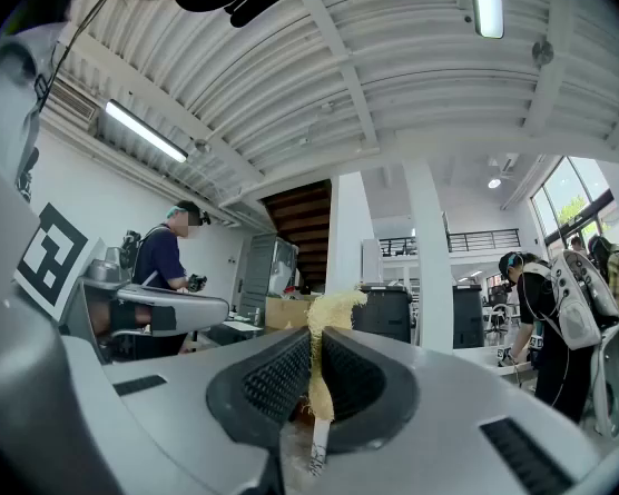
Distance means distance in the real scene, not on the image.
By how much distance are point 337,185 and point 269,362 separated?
7.381 ft

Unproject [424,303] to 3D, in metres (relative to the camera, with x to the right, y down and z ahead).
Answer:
(0.828, 0.407, 1.035)

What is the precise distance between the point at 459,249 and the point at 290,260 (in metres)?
6.24

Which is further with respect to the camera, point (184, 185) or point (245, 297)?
point (184, 185)

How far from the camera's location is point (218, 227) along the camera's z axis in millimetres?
3819

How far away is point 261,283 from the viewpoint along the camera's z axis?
227.3 centimetres

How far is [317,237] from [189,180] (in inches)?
113.43

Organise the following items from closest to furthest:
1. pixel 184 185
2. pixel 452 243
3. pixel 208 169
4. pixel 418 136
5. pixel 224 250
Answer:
pixel 418 136 < pixel 208 169 < pixel 184 185 < pixel 224 250 < pixel 452 243

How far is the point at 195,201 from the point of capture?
323.5 cm

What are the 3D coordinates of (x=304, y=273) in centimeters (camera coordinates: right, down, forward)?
(-12.1, 61.6, 399.7)

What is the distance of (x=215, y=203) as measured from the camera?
11.202 feet

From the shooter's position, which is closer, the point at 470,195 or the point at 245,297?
the point at 245,297

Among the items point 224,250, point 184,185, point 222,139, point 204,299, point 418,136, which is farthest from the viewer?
point 224,250

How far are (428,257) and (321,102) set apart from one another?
1.80 metres

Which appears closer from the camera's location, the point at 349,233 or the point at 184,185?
the point at 349,233

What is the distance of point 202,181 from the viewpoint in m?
2.94

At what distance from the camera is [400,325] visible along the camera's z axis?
1.33 m

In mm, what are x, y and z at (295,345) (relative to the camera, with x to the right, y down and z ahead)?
(-8, 57, 90)

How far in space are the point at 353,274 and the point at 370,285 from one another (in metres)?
0.74

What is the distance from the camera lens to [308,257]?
3.63 meters

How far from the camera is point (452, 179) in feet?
9.39

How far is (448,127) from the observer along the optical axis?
4.295 feet

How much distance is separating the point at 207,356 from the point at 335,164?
2.20 metres
